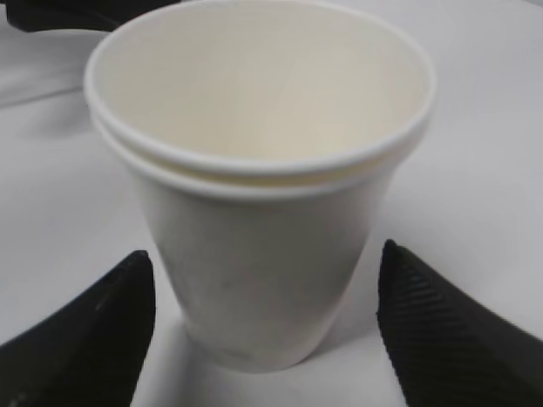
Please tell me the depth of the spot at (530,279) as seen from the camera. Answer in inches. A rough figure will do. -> 6 in
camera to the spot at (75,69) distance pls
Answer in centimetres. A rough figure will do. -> 29 cm
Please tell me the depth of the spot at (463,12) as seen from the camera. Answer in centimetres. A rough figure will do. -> 38 cm
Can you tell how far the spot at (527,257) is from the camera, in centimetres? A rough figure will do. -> 17 cm
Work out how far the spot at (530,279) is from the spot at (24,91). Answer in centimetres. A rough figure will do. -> 29 cm
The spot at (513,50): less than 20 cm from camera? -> no
